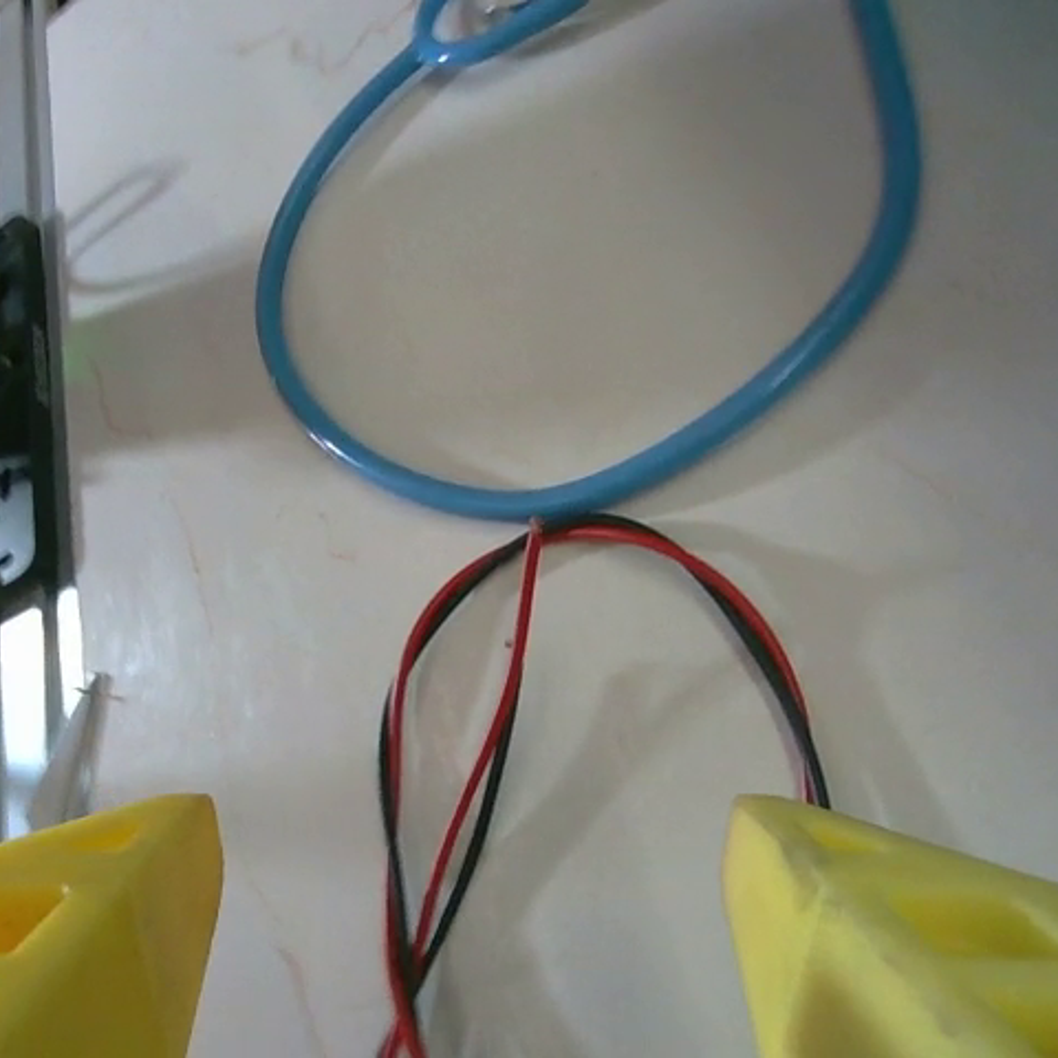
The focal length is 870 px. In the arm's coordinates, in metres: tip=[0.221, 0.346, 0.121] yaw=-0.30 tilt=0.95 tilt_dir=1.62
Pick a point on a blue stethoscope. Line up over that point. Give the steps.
Blue stethoscope: pixel (664, 452)
Going straight down, the gripper lands at: (688, 867)
Offset right in the picture ≈ 0.005 m, ignoring height (the point only appears left of the landing spot because of the viewpoint)
Offset up in the picture ≈ 0.095 m
Picture right, in the arm's axes = (cos(yaw), sin(yaw)) = (cos(-0.30), sin(-0.30)) = (0.955, -0.296)
Picture up, in the arm's axes = (-sin(yaw), cos(yaw)) = (0.296, 0.955)
Move = offset right × picture right + offset up × picture up = 0.005 × (0.955, -0.296) + 0.095 × (0.296, 0.955) = (0.033, 0.089) m
Target = tip + move = (0.221, 0.346) + (0.033, 0.089) = (0.254, 0.435) m
Length of the move = √(0.033² + 0.089²) = 0.095 m
Lined up before moving (within 0.02 m)? 0.095 ≥ 0.02, so no
